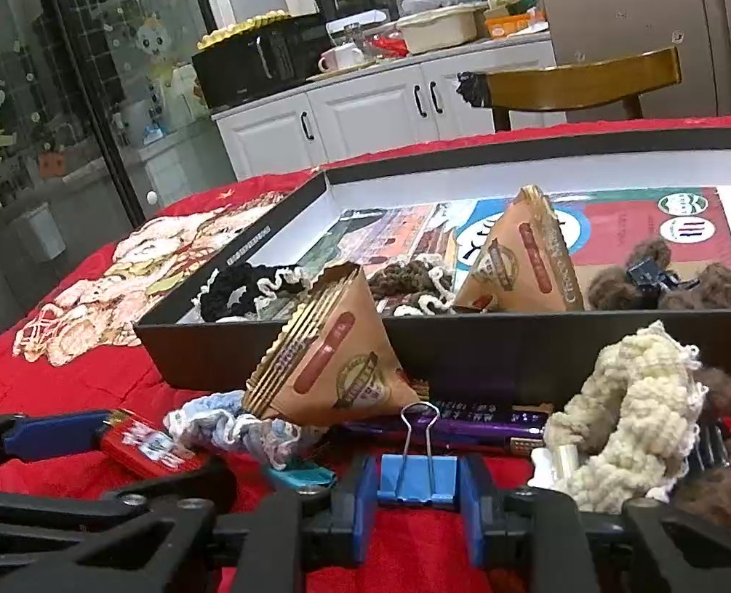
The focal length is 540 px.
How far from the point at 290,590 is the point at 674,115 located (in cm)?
138.8

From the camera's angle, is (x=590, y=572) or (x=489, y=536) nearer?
(x=590, y=572)

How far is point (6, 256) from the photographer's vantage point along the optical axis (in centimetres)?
142.2

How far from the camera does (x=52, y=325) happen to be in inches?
17.59

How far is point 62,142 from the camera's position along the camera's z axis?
1.61 metres

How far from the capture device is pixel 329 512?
0.10 m

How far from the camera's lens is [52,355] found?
384mm

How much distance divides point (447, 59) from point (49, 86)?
1361mm

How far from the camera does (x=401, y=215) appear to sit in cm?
37.3

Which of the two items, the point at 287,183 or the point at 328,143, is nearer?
the point at 287,183

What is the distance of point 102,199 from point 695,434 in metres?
2.02

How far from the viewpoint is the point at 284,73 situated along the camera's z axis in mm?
1888

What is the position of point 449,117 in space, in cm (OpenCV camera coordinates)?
(26.9, -60.2, 172.9)

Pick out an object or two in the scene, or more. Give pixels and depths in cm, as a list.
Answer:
- packet (525, 259): 20.9 cm
- small blue binder clip (417, 475): 13.0 cm

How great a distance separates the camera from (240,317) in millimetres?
274

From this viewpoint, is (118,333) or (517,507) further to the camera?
(118,333)

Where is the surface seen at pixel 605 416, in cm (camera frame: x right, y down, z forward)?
(7.0, 3.5, 14.4)

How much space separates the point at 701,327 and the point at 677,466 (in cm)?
5.1
